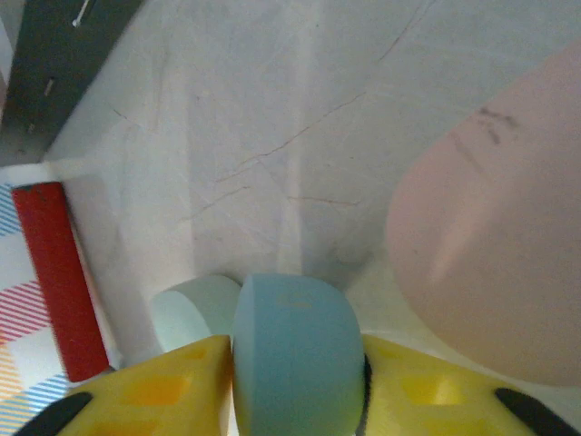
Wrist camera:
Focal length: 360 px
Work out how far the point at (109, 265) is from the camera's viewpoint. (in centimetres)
28.8 cm.
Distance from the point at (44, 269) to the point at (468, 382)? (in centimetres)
35.7 cm.
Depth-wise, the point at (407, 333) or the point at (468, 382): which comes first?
The point at (468, 382).
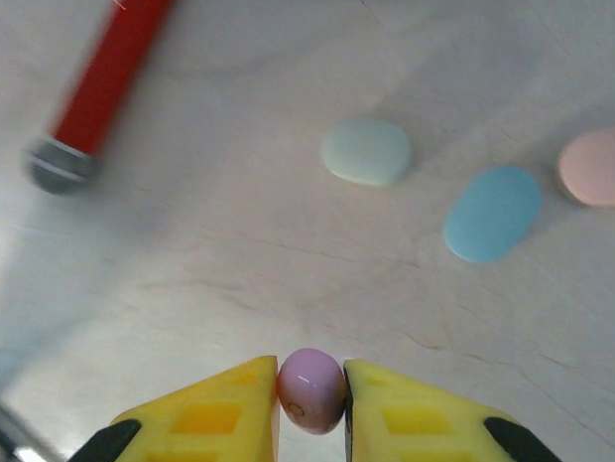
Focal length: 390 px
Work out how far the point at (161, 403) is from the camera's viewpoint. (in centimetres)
6.9 cm.
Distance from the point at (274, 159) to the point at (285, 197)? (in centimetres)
3.2 cm.
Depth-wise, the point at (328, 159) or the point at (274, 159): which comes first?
The point at (328, 159).
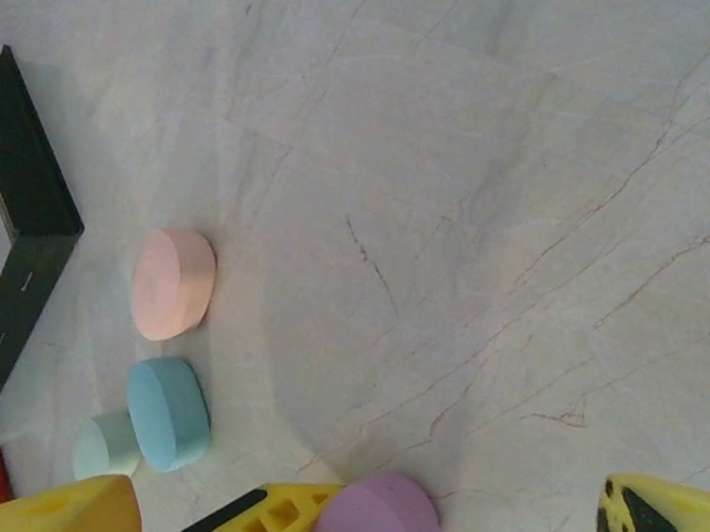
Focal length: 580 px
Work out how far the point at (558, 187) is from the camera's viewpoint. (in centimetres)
17.6 cm.
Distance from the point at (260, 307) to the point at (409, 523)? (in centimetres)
12.0 cm.
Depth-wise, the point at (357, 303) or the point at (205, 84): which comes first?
The point at (357, 303).
